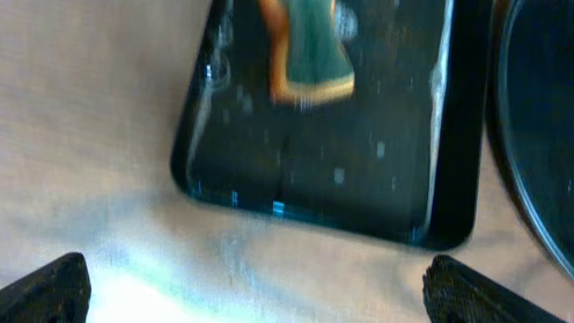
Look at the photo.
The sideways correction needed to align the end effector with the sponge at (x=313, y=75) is 3.6 centimeters right.
